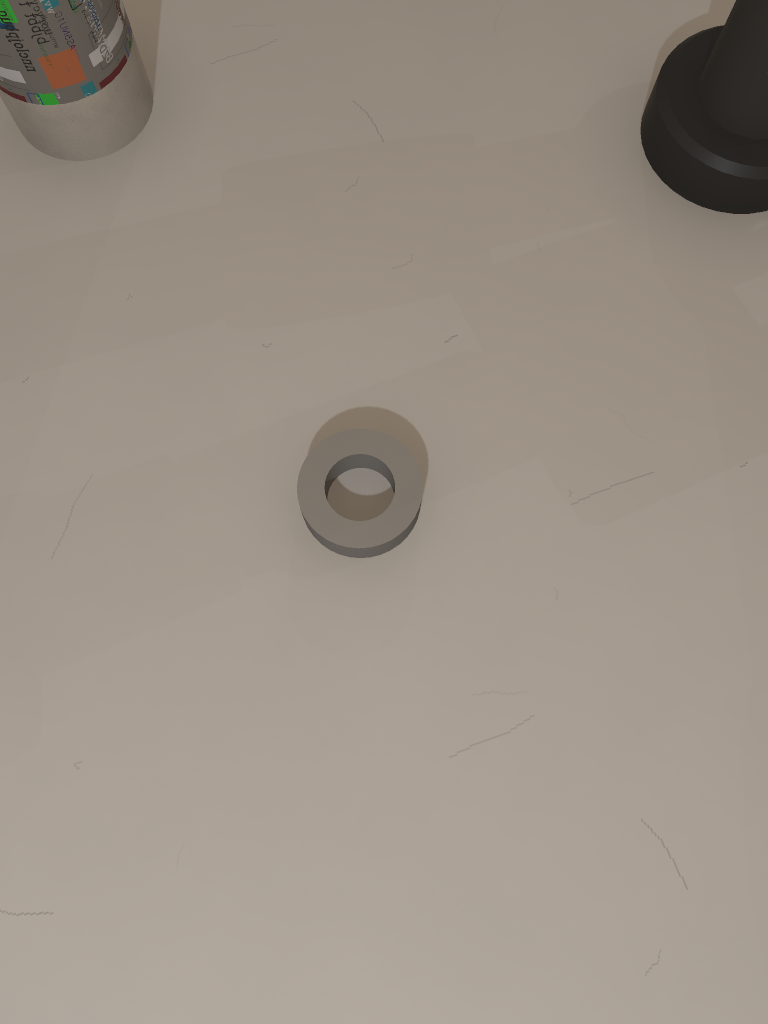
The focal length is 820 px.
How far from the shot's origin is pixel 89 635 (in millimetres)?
372

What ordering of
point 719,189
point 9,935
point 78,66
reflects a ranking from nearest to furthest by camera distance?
point 9,935 < point 78,66 < point 719,189

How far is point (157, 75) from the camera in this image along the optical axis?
46.1cm

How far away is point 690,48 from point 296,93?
209 mm

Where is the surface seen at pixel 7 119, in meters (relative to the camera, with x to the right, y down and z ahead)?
(-0.207, -0.216, 0.452)

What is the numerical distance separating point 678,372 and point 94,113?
0.323 metres

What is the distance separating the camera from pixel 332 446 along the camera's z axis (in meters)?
0.378

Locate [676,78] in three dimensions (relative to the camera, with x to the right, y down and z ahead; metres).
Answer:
(0.149, -0.220, 0.418)

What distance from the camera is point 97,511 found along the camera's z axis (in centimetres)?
38.9

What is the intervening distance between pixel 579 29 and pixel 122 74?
0.841 ft

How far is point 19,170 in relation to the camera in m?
0.443

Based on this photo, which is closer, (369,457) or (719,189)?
(369,457)

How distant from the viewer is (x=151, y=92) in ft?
1.488

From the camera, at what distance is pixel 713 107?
1.332 feet

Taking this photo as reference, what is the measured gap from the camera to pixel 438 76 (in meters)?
0.461

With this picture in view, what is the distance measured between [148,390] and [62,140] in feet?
0.479

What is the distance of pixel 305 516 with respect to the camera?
0.368m

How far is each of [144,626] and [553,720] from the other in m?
0.188

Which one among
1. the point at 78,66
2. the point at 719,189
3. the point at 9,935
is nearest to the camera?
the point at 9,935

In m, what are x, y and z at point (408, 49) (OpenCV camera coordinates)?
(0.014, -0.262, 0.466)

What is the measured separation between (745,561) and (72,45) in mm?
393

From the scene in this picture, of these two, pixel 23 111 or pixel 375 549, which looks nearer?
pixel 375 549
